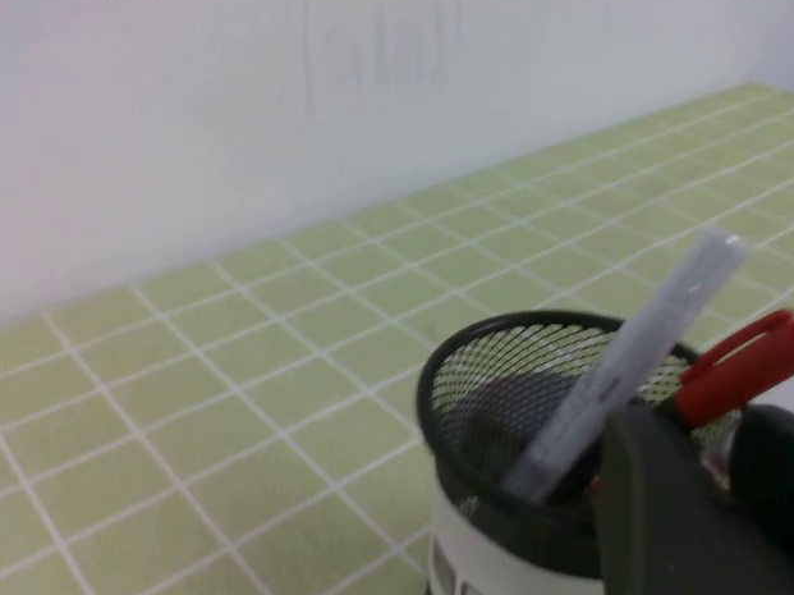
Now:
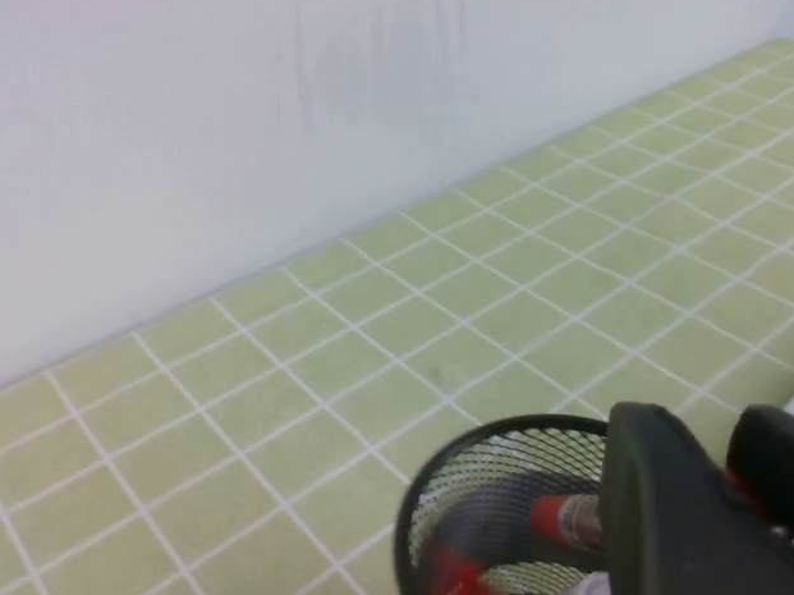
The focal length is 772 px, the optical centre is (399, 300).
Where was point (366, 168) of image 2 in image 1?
[367, 150]
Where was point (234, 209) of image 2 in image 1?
[240, 172]
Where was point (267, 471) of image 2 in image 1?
[264, 405]
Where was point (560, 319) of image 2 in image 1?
[550, 293]
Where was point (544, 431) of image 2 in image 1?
[551, 324]
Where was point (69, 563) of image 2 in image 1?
[62, 475]
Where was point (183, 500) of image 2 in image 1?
[179, 426]
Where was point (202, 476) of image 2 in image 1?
[199, 407]
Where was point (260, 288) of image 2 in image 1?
[258, 254]
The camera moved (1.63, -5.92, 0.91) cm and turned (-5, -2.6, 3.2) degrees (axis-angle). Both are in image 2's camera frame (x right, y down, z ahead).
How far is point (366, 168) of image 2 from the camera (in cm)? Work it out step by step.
Match in image 1: (367, 150)
Lens distortion: small
Corrected for the turn = (367, 150) rotated by (5, 2.6, -3.2) degrees = (391, 80)
Parallax in y = 80 - 168 = -88 px
Pixels from centre = 80 - 300 = -220 px
Depth = (focal length · move down - pixels from centre · move ahead) / parallax = (772 · (-5.92) - (-220) · 0.91) / (-88) = (-4570.24 - (-200.2)) / (-88) = -4370.04 / (-88) = 49.7 cm
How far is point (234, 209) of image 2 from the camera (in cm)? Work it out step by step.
Match in image 1: (240, 172)
Lens distortion: small
Corrected for the turn = (240, 172) rotated by (5, 2.6, -3.2) degrees = (265, 111)
Parallax in y = 111 - 209 = -98 px
Pixels from centre = 111 - 300 = -189 px
Depth = (focal length · move down - pixels from centre · move ahead) / parallax = (772 · (-5.92) - (-189) · 0.91) / (-98) = (-4570.24 - (-171.99)) / (-98) = -4398.25 / (-98) = 44.9 cm
